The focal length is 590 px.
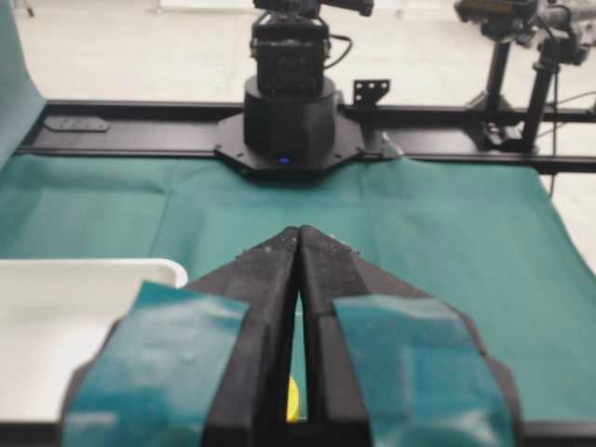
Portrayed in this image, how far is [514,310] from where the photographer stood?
0.104m

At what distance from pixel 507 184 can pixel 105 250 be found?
50.0 cm

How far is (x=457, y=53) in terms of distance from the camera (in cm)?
333.3

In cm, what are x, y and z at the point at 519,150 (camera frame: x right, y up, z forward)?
(33.1, 10.0, 85.0)

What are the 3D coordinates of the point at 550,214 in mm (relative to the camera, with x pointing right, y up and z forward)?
(311, 6, 701)

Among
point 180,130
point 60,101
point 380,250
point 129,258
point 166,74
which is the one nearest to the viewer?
point 129,258

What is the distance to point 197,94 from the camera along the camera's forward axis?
9.632 ft

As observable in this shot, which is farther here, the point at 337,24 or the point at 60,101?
the point at 337,24

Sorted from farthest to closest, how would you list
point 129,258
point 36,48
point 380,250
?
point 36,48 → point 380,250 → point 129,258

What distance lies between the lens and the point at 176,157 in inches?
31.91

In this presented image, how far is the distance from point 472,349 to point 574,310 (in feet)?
0.160

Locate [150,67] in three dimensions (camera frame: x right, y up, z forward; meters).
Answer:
(-0.763, 0.839, 3.260)

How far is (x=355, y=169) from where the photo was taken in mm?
781

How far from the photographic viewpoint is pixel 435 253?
0.145 metres

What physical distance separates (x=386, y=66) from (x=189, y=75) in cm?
105.0

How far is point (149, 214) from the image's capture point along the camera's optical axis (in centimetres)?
69.6

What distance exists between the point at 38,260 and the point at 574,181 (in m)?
0.692

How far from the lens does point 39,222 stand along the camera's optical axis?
0.681 m

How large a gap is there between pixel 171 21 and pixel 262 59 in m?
3.591

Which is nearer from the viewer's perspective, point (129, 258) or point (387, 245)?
point (129, 258)

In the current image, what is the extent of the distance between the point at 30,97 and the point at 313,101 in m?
0.462

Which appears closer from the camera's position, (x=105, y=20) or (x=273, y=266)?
(x=273, y=266)

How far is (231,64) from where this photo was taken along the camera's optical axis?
3319 mm
